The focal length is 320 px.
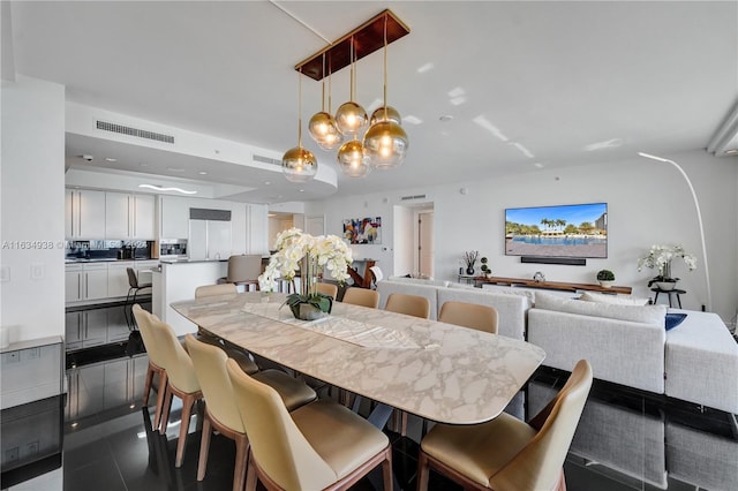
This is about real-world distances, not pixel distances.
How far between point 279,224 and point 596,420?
1207 centimetres

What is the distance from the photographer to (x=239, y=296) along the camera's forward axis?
3.14 m

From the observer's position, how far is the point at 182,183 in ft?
22.7

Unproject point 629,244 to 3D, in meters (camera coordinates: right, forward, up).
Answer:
(4.14, 5.02, 0.01)

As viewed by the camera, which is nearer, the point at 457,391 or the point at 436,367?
the point at 457,391

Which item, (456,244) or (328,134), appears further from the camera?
(456,244)

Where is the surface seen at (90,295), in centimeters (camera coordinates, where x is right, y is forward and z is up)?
(-516, 584, -93)

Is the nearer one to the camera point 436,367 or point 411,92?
point 436,367

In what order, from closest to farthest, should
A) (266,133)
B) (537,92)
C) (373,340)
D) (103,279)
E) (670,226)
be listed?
(373,340)
(537,92)
(266,133)
(670,226)
(103,279)

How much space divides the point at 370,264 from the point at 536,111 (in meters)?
5.26

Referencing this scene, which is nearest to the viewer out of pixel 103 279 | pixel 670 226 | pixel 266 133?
pixel 266 133

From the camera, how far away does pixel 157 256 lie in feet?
22.1

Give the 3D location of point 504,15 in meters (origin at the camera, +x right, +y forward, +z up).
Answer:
(0.79, 1.85, 1.35)

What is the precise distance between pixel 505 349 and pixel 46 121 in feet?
12.6

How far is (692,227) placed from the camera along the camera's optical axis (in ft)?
15.1

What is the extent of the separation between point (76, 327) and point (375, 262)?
564 cm

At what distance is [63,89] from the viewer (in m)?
2.66

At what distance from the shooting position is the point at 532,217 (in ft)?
19.3

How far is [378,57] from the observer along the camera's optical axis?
2.26m

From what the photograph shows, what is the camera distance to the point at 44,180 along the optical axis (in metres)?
2.57

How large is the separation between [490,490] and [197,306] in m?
2.45

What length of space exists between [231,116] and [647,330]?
4318mm

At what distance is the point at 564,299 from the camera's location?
3141mm
